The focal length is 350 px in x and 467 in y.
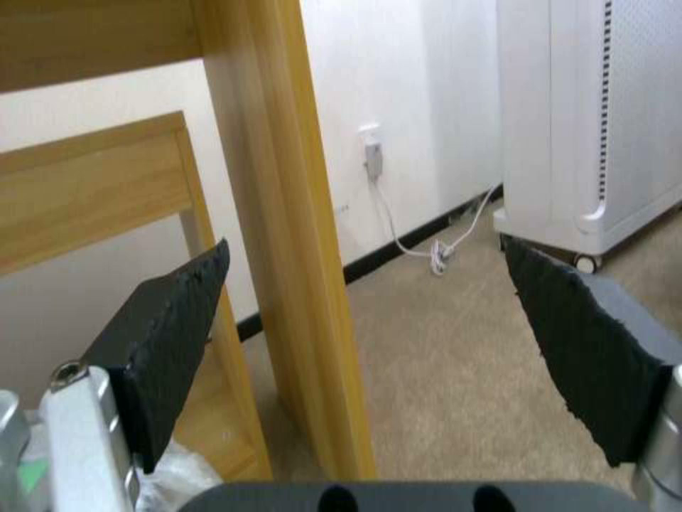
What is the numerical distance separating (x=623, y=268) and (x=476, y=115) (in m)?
0.717

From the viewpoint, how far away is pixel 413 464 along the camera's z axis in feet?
1.941

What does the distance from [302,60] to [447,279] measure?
85.1cm

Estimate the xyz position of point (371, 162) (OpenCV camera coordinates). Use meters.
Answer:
(0.098, -0.230, 1.181)

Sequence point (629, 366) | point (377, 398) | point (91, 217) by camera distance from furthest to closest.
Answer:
point (377, 398) → point (91, 217) → point (629, 366)

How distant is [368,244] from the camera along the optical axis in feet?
4.048

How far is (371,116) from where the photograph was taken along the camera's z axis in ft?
3.840

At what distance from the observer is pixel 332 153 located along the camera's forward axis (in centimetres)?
112.2

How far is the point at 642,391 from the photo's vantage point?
0.071 metres

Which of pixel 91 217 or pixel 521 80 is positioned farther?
pixel 521 80

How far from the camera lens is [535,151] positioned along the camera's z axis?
3.100 feet

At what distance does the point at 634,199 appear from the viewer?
2.969ft

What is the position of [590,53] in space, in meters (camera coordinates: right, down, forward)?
(0.557, -0.334, 0.772)

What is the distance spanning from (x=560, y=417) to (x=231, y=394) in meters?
0.572

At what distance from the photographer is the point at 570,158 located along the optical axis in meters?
0.868

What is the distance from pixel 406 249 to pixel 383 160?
27.1 cm

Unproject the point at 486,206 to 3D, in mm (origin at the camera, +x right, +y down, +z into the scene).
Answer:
(630, -150, 1511)

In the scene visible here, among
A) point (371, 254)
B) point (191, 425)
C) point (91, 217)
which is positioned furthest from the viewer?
point (371, 254)

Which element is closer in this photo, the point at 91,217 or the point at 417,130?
the point at 91,217

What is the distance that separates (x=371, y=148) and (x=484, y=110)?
0.593 metres

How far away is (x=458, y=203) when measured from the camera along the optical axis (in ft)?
4.703

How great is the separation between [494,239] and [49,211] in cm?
121.9

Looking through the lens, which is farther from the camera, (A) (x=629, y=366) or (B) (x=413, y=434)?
(B) (x=413, y=434)
